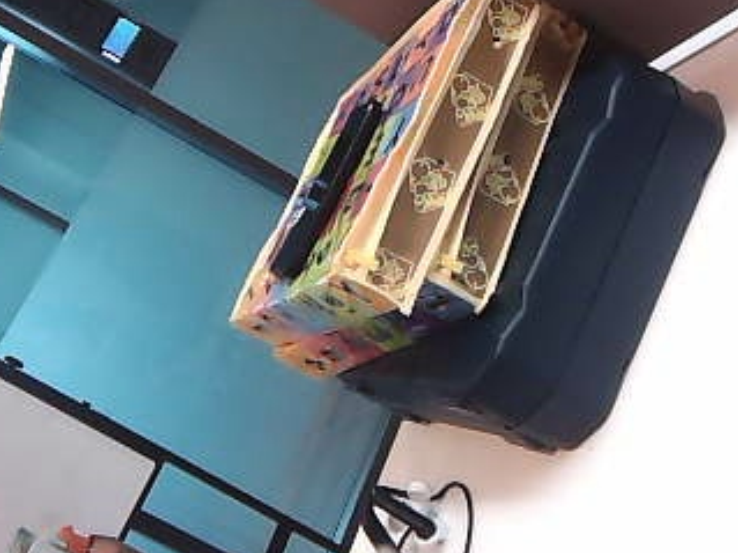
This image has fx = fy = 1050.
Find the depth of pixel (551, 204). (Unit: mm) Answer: around 726 mm
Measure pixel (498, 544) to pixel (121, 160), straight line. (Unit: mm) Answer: around 2722 mm
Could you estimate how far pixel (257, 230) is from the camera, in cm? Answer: around 332.5 cm
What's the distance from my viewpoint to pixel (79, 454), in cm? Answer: around 241.5 cm
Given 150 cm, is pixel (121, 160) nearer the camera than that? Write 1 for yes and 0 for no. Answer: 0
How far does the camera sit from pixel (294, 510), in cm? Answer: around 316.3 cm
